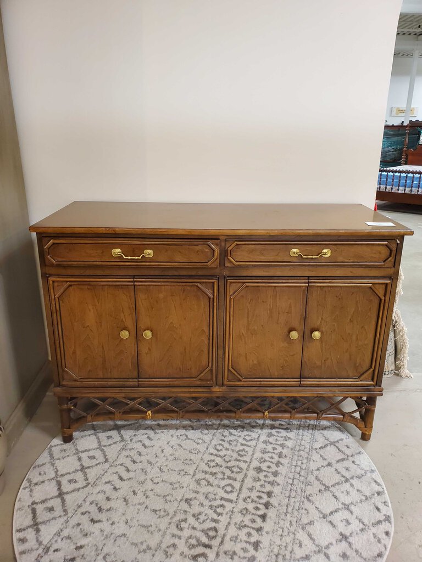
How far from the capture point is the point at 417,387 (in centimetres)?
227

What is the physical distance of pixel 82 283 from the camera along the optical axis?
160cm

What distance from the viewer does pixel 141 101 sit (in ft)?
6.34

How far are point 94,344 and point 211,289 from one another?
526mm

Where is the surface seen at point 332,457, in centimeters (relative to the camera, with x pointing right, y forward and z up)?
(51, 173, -74)

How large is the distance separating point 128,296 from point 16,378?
2.39ft

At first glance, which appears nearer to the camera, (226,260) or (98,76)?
(226,260)

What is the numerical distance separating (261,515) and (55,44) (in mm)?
2108

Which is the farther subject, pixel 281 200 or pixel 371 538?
pixel 281 200

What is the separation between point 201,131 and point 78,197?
68 cm

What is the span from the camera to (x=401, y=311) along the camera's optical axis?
3.11 m

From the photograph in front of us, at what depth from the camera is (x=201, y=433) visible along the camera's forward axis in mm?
1866

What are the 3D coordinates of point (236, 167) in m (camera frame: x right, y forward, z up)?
(0.12, 2.04, 0.56)

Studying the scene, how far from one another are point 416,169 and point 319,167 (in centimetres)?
585

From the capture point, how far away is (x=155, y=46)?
6.12 feet

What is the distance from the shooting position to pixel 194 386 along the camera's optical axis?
1.74 m

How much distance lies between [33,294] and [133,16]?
54.6 inches

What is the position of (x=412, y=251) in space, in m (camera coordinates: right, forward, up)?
(2.20, 4.51, 0.33)

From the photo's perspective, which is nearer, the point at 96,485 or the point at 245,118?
the point at 96,485

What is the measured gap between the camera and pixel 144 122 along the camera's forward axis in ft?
6.43

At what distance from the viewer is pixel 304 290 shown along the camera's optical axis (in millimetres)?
1629
